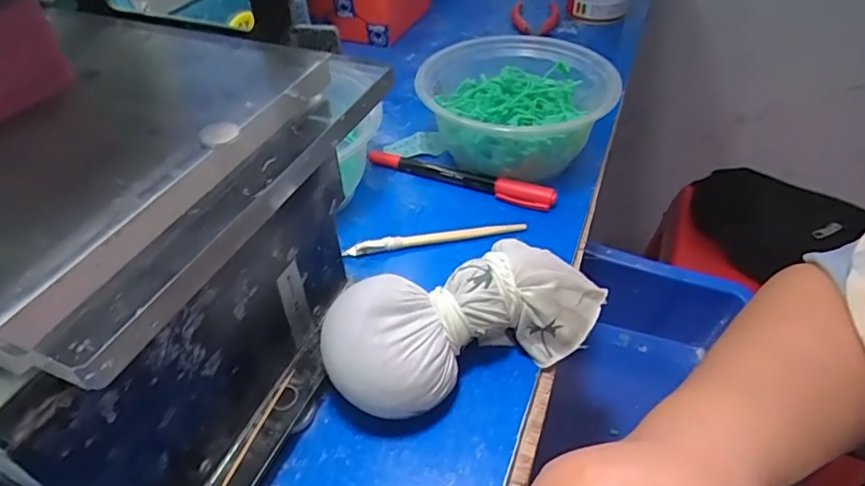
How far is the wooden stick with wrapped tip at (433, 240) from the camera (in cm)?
33.7
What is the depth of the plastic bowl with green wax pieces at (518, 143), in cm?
39.0
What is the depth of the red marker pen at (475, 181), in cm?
37.5
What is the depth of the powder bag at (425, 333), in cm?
26.4
